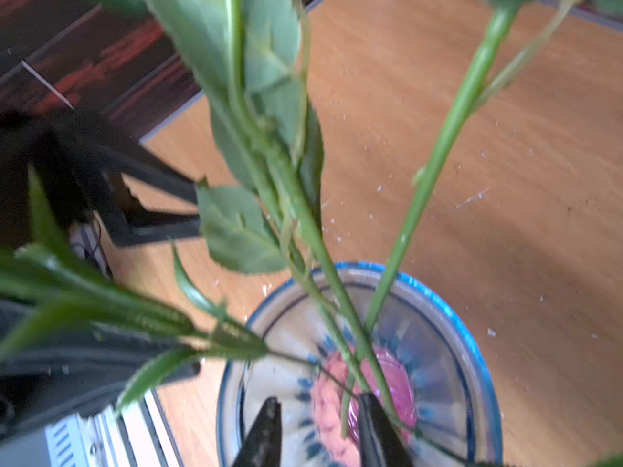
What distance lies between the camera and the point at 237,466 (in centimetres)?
7.1

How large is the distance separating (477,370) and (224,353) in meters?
0.087

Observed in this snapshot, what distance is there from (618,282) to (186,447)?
44.6 cm

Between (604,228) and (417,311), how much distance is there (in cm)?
31.3

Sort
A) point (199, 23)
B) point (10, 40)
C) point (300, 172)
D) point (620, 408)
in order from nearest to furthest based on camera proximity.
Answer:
point (199, 23) < point (300, 172) < point (620, 408) < point (10, 40)

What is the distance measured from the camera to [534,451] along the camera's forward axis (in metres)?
0.263

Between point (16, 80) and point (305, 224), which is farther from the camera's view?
point (16, 80)

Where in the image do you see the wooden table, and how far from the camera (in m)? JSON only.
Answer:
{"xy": [592, 193], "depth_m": 0.334}

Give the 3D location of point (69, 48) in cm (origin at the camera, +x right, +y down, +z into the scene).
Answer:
(-36.8, -26.2, 48.1)

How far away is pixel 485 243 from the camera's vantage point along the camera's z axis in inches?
13.42

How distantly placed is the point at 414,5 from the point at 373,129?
247 millimetres

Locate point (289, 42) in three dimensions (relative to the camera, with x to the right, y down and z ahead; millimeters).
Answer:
(-6, -51, 90)

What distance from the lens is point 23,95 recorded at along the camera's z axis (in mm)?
486

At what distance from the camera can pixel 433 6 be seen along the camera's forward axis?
51.1cm

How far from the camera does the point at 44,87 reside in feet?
1.619

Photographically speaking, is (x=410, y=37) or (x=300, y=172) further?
(x=410, y=37)

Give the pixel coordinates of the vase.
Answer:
(438, 292)

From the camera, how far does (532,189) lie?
0.352 meters

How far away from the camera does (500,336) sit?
0.303 metres
